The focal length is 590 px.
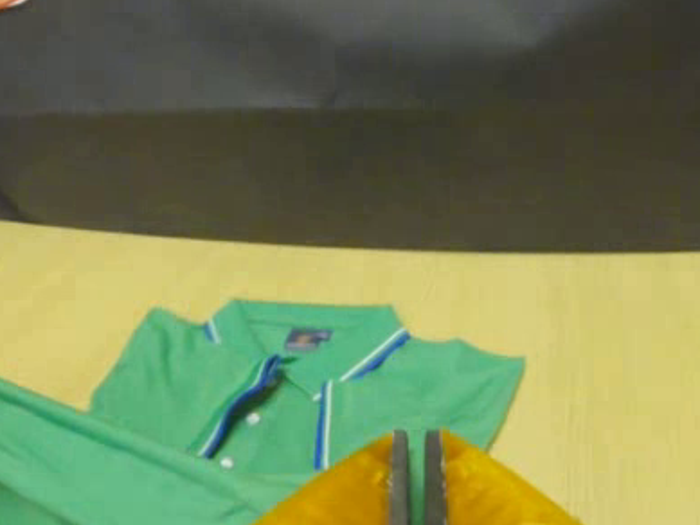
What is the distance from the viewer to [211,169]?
23.88 inches

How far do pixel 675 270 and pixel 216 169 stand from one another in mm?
478

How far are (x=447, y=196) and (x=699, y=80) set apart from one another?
0.869 ft

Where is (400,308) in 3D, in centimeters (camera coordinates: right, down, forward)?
(4.4, 4.6, 51.0)

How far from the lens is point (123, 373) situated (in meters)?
0.451

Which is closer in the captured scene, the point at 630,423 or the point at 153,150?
the point at 630,423

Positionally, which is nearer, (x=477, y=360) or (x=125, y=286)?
(x=477, y=360)

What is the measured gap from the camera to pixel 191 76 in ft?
1.795

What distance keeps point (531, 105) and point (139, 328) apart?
0.415m

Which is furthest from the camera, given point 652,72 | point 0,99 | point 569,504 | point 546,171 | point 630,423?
point 0,99

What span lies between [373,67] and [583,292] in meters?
0.292

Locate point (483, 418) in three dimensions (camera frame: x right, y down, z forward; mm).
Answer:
(84, 118, 364)

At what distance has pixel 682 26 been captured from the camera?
37.3cm

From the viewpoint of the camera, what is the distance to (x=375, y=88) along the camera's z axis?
49.2 centimetres

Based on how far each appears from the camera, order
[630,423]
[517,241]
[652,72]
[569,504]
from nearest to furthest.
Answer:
[569,504]
[630,423]
[652,72]
[517,241]

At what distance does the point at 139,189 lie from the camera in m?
0.656

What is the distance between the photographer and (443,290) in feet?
1.716

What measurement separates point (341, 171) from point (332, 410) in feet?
0.903

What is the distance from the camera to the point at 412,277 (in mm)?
549

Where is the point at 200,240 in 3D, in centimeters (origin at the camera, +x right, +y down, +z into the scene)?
(-17.7, -2.6, 67.3)

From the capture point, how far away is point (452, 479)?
0.123m

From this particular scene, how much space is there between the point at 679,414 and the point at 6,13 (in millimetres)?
846

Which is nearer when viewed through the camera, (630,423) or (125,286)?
(630,423)
